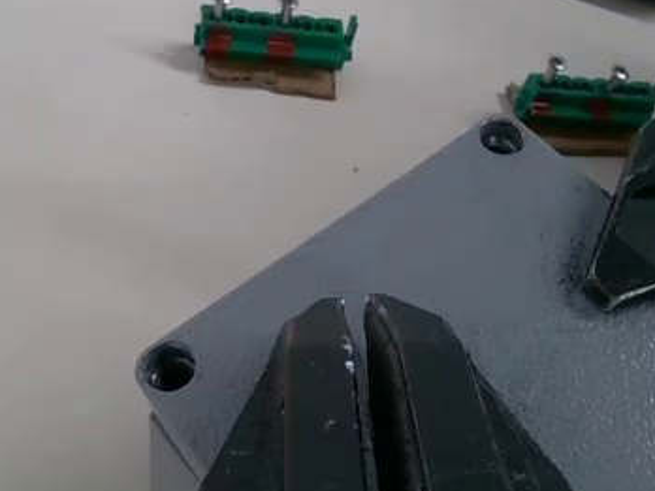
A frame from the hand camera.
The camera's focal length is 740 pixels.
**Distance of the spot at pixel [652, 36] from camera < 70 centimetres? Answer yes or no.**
Yes.

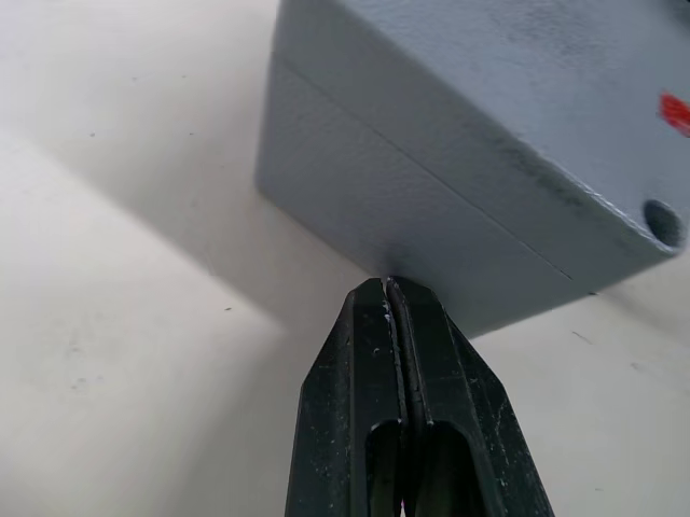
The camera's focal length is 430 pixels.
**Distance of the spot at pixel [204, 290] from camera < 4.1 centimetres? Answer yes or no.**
No.

